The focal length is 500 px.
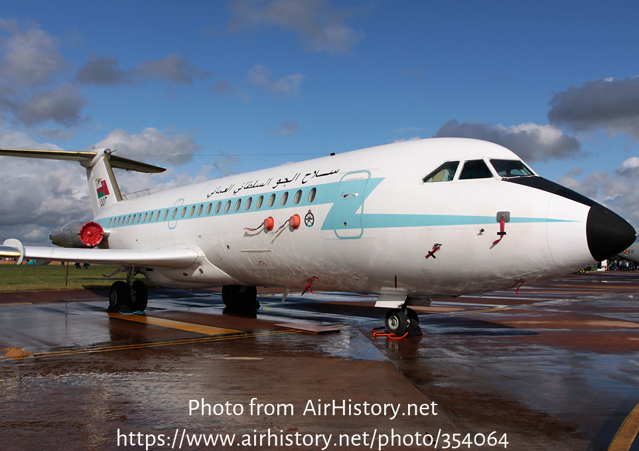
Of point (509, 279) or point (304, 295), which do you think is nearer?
point (509, 279)

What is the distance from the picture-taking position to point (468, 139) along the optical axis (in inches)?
384

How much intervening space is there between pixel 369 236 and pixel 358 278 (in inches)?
46.8

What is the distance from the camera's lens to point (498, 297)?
24268 mm

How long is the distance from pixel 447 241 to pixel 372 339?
3172 mm

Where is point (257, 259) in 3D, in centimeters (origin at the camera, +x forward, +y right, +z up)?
(1241, -153, -84)

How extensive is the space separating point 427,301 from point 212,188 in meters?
7.57

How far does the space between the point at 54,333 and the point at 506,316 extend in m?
12.6

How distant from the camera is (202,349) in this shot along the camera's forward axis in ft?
31.4

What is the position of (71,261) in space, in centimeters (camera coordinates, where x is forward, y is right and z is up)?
(1420, -708, -102)

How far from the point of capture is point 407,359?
28.0 ft

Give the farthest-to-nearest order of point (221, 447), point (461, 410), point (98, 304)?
point (98, 304), point (461, 410), point (221, 447)

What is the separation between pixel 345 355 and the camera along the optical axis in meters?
8.98

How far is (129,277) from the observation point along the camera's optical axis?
657 inches

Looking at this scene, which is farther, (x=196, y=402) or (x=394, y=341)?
(x=394, y=341)

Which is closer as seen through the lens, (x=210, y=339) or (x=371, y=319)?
(x=210, y=339)

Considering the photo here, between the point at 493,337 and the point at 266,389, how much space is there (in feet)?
21.4

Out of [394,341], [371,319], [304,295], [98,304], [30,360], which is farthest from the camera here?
[304,295]

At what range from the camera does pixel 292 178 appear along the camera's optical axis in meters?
11.9

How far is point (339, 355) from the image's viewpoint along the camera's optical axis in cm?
893

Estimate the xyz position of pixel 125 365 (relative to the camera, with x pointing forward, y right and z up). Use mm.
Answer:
(8097, -3152, -2278)

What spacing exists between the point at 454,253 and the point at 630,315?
10236 millimetres

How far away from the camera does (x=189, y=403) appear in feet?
19.3
